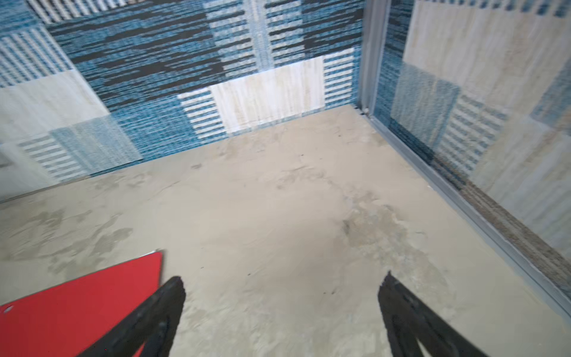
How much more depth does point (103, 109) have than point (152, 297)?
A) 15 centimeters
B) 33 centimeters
B
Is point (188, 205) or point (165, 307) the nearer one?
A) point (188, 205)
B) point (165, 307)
B
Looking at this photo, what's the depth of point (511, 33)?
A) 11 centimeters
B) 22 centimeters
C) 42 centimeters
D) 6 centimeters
B
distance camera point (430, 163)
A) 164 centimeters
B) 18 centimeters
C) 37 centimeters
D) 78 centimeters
C
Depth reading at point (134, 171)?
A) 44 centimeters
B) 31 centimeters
A
